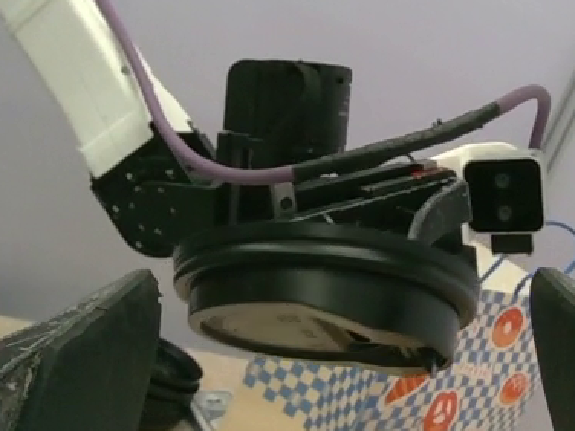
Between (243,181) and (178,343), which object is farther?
(178,343)

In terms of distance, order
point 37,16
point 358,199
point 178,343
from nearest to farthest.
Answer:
point 358,199, point 37,16, point 178,343

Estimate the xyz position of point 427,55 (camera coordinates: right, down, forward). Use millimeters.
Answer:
(193, -219, 889)

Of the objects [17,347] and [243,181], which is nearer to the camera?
[17,347]

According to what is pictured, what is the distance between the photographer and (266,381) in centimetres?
61.6

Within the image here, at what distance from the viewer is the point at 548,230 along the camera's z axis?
3.208 ft

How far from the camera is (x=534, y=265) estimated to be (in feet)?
3.23

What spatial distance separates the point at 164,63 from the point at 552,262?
24.24 inches

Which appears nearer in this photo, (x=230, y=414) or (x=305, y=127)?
(x=305, y=127)

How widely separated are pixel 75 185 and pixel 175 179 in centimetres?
46.4

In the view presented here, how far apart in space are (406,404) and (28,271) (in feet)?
1.67

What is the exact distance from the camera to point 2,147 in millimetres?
774

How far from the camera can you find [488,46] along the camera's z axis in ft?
2.99

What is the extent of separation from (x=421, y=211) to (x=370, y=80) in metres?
0.62

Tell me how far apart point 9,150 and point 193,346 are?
1.085ft

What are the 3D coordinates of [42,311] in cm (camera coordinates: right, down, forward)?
(-30.1, 11.8, 86.1)

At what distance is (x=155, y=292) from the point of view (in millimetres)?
149

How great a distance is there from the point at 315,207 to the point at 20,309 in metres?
0.65

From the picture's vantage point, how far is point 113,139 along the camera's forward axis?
40.0 centimetres

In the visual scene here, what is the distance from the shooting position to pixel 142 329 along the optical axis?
0.14 m

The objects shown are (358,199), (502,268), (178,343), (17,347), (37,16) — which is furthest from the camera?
(178,343)

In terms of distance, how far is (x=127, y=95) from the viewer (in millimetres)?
401

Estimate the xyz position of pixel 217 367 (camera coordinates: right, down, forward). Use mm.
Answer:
(-85, 192, 855)
